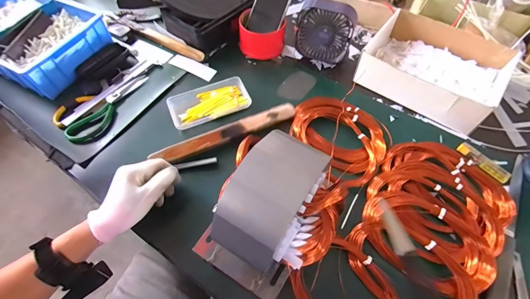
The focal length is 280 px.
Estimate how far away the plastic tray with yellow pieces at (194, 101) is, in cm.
56.2
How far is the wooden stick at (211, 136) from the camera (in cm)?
51.5
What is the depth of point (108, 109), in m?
0.553
